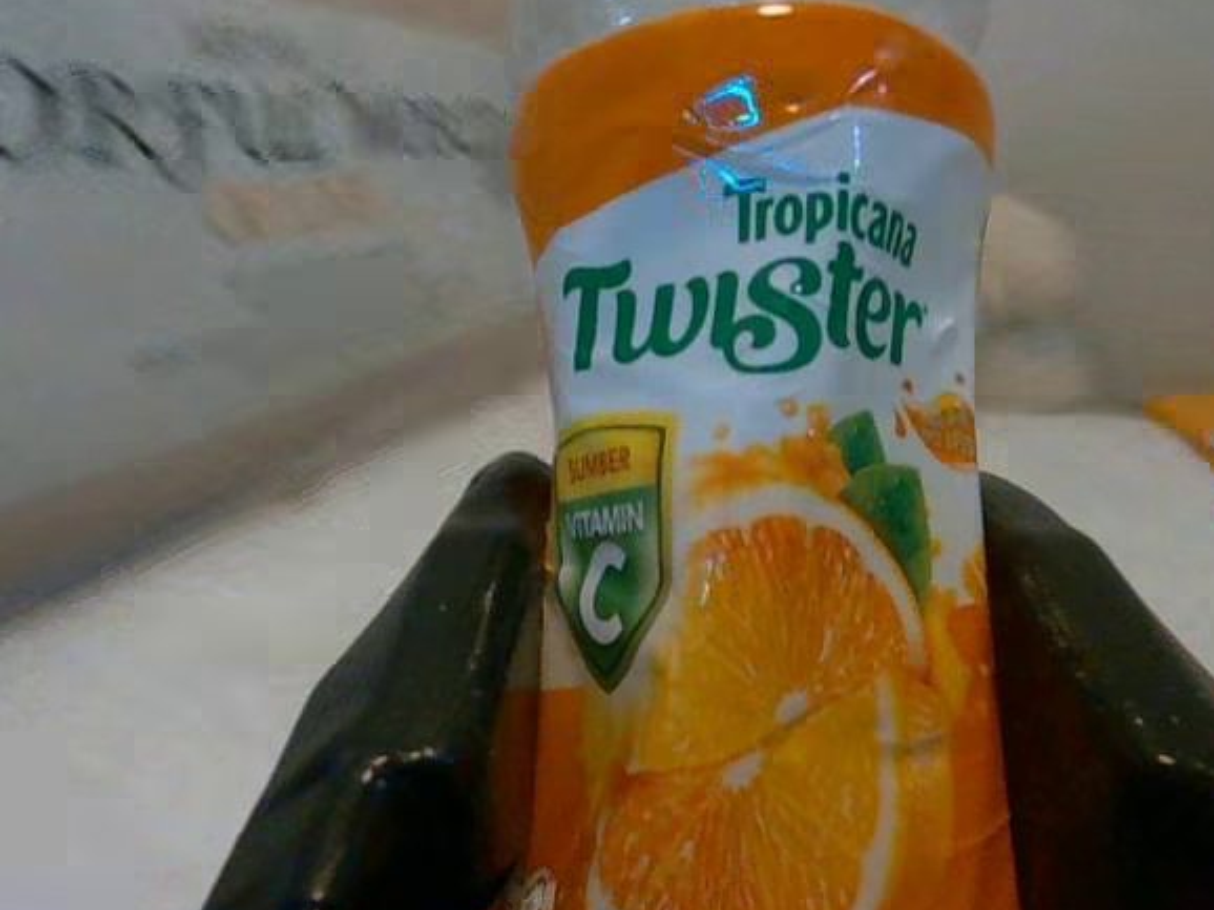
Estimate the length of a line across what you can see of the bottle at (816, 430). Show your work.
Physical span ≈ 4.0 cm
Edges: (555, 430), (975, 430)
Span in pixels = 975 - 555 = 420 px
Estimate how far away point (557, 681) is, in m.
0.07
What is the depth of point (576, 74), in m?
0.08
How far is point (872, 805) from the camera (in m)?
0.07
